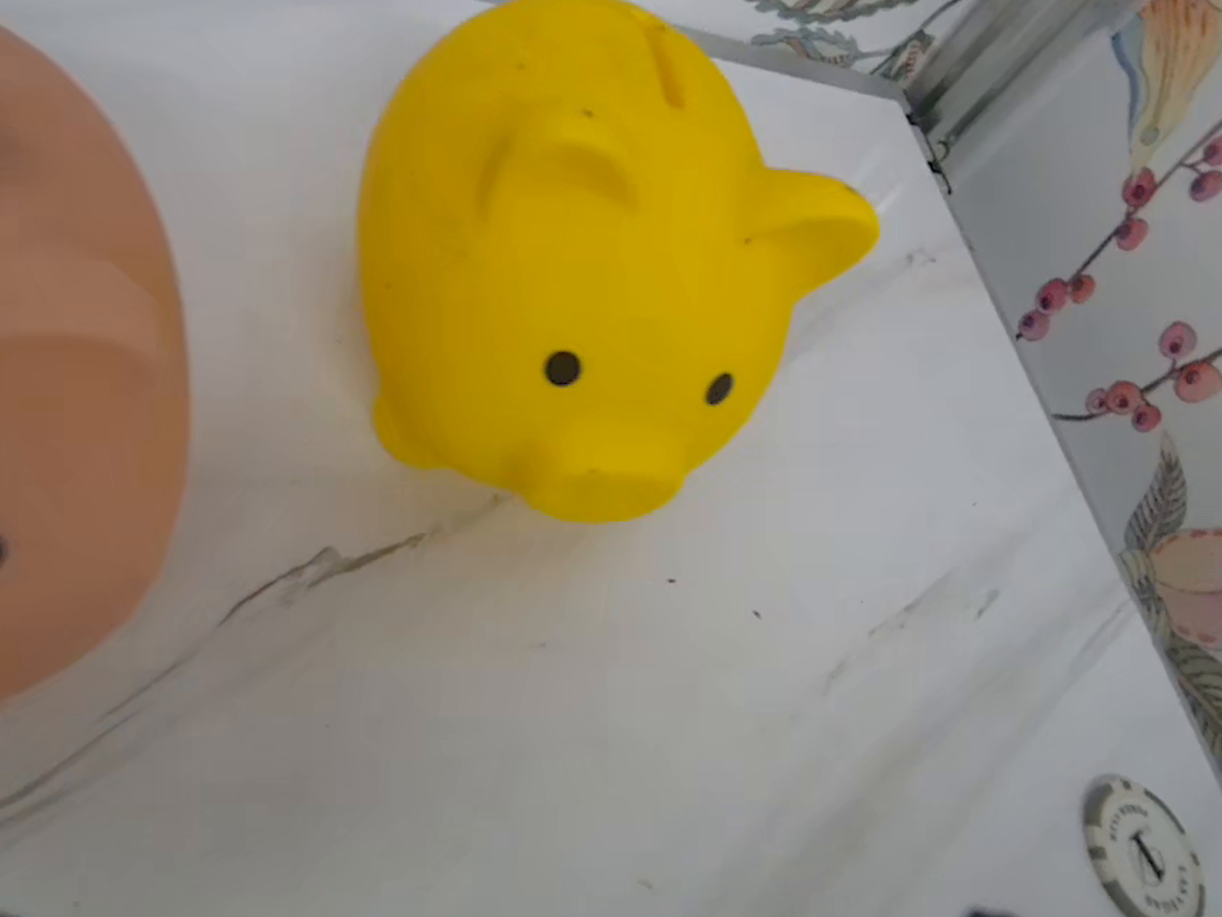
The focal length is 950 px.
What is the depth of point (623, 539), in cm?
26.9
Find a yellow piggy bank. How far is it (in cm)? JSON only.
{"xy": [587, 248], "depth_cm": 18.2}
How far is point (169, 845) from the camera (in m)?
0.192
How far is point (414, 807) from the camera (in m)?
0.214
